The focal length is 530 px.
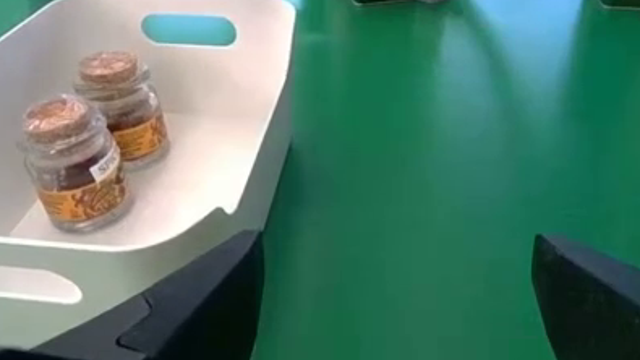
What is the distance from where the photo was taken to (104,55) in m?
0.28

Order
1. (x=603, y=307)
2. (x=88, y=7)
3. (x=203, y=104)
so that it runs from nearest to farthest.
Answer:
(x=603, y=307) < (x=88, y=7) < (x=203, y=104)

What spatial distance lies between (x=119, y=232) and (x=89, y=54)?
98 millimetres

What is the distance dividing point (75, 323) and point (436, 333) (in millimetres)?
138

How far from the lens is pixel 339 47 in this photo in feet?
1.40

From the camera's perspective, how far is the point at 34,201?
0.28 meters

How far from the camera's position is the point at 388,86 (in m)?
0.38

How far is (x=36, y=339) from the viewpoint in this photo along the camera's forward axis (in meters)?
0.20

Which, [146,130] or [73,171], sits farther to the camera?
[146,130]

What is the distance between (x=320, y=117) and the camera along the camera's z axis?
347 millimetres

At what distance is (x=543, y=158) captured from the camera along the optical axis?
0.31 m

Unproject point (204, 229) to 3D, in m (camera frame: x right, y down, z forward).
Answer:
(-0.034, 0.015, 0.160)

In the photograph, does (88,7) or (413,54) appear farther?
(413,54)

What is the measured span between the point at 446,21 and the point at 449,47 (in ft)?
0.17

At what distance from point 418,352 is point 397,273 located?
0.04 m

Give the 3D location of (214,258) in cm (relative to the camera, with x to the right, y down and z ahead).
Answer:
(-1.8, 1.3, 9.1)

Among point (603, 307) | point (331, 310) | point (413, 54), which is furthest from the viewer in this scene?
point (413, 54)

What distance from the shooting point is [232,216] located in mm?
179

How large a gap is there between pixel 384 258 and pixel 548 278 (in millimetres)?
157

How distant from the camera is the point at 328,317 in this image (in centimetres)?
22.8

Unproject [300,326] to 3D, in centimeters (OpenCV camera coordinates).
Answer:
(-0.8, 6.2, 22.4)

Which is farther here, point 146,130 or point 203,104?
point 203,104
